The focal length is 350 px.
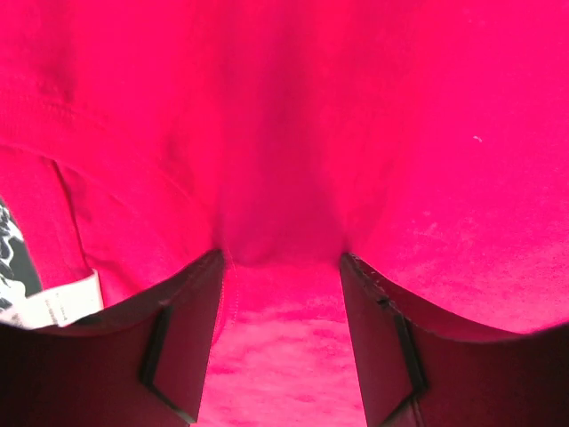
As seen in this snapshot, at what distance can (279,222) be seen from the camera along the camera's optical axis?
13.7 centimetres

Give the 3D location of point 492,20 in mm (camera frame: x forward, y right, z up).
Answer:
(100, 61, 57)

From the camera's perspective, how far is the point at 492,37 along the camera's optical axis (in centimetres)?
10.3

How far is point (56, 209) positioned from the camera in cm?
14.0

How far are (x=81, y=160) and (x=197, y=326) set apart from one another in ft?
0.244

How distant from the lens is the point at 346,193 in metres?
0.130

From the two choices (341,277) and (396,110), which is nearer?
(396,110)

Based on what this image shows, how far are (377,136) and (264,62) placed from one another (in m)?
0.045

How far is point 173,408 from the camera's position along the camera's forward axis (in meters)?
0.088

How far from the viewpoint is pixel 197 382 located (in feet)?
0.367

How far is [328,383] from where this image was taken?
189mm

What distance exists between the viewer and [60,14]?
108 mm

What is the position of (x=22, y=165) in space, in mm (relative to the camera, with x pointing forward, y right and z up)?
(132, -101, 20)

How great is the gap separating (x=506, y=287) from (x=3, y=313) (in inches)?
9.41

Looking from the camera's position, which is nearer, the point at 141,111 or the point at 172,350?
the point at 172,350

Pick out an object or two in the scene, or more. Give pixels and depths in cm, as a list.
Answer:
- cloth (280, 257): 14.4 cm
- white label (62, 302): 16.4 cm

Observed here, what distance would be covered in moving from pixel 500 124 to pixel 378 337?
8.2 cm

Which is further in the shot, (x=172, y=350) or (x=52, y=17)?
(x=52, y=17)
